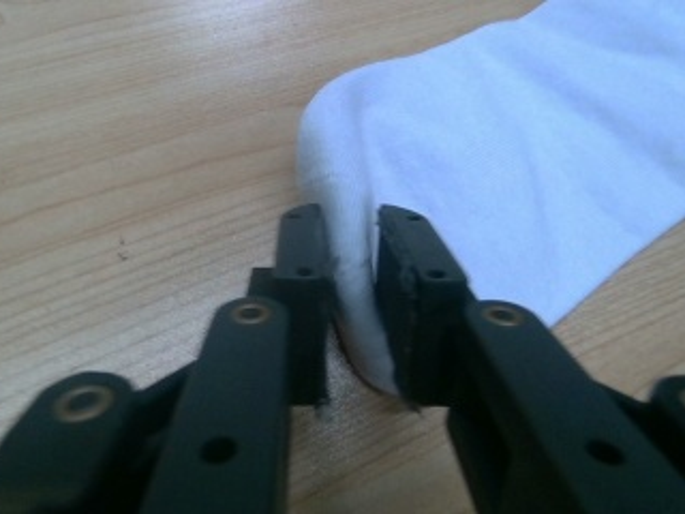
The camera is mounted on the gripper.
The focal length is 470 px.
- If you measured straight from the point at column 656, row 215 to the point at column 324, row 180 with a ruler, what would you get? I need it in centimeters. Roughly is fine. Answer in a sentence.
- The Euclidean distance from the point at column 656, row 215 to the point at column 324, row 180 measures 9 cm.
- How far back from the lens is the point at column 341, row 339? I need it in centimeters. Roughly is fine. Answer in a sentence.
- The depth at the point at column 341, row 339 is 10 cm.
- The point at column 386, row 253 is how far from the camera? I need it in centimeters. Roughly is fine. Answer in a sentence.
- The depth of the point at column 386, row 253 is 9 cm.
